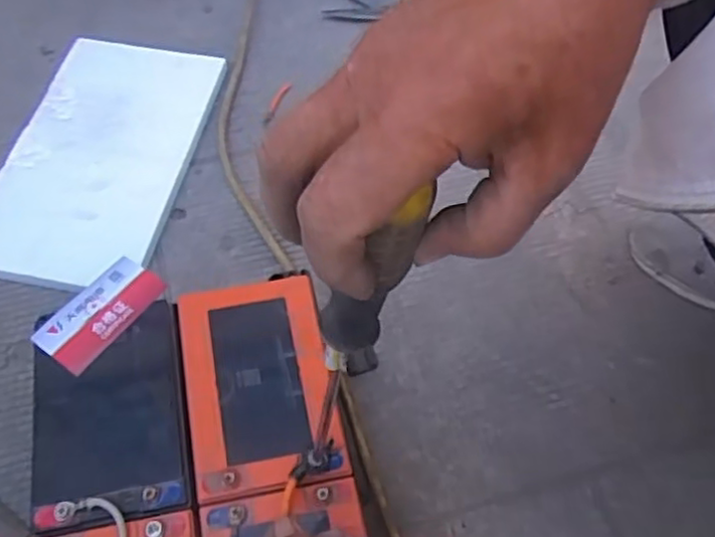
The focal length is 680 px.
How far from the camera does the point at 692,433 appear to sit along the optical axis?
0.579 metres

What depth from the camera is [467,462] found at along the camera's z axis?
54.9 centimetres

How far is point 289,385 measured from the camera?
1.528 ft

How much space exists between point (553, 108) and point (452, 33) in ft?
0.123

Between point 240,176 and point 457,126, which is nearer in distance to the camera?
point 457,126

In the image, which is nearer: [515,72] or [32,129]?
[515,72]

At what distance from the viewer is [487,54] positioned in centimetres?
19.5

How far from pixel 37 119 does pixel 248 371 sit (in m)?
0.423

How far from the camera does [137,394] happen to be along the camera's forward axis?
462 mm

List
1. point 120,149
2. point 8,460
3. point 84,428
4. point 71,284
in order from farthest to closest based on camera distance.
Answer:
point 120,149, point 71,284, point 8,460, point 84,428

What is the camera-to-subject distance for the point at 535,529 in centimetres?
52.7

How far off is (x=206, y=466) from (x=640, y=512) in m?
0.344

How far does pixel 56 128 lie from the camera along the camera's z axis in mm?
703

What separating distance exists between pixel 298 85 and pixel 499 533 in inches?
20.28

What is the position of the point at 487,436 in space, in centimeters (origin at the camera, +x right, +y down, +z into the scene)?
(10.7, 14.0, 56.2)

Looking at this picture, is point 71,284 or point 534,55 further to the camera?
point 71,284

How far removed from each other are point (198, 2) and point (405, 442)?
0.608m

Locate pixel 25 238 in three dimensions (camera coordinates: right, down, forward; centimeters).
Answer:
(-31.2, -2.8, 62.2)

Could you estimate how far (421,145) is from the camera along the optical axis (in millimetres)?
195

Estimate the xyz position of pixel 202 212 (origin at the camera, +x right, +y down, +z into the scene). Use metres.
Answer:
(-0.156, -0.056, 0.674)

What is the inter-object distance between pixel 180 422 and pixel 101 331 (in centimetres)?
9.3

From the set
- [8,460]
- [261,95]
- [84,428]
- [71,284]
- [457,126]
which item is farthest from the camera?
[261,95]

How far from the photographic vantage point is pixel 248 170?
0.703 meters
